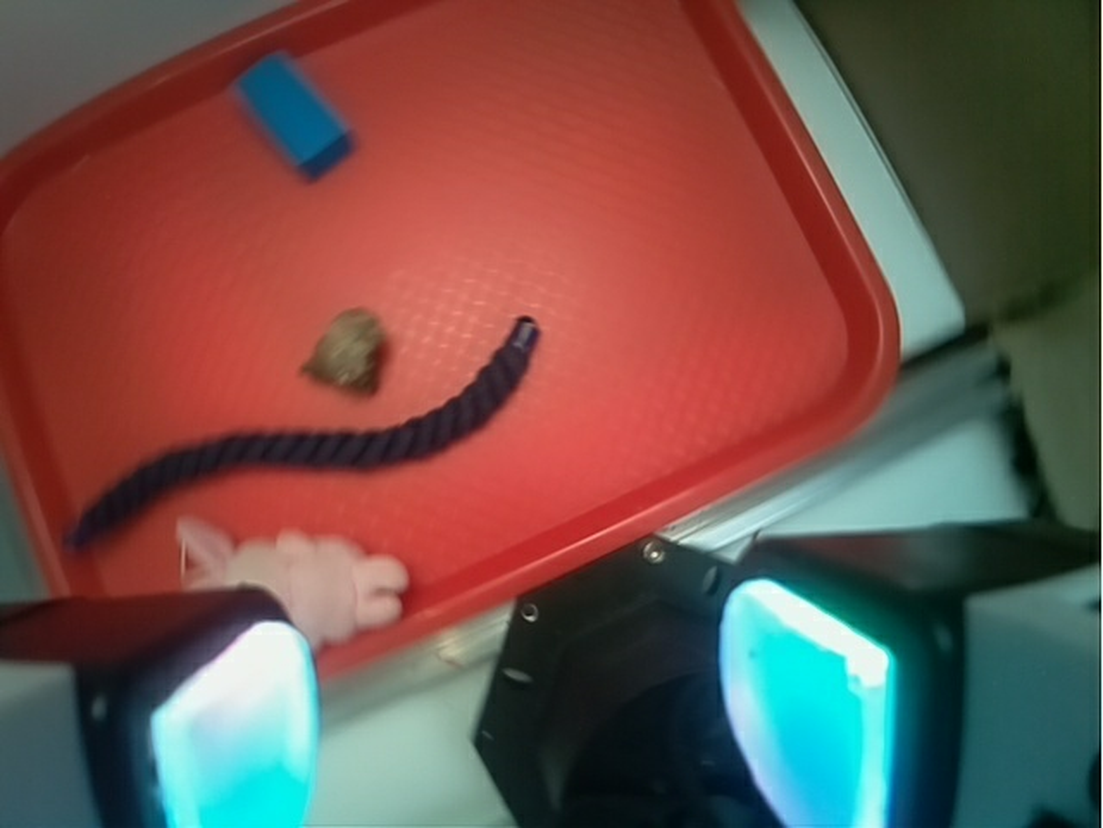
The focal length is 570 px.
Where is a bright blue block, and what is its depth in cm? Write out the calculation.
Location: (293, 112)
Opposite edges: (269, 136), (317, 96)
Size in the image = √((317 - 269)² + (136 - 96)²) = 62 px
Physical size ≈ 3.1 cm
Depth = focal length · physical size / size in the image = 570 · 3.1 / 62 = 28.5 cm
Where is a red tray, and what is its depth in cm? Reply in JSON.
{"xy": [604, 171], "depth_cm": 27.5}
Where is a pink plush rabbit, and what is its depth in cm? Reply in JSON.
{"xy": [335, 590], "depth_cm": 24.0}
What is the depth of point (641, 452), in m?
0.264
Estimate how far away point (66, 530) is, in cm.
26.1
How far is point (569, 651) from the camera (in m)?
0.241
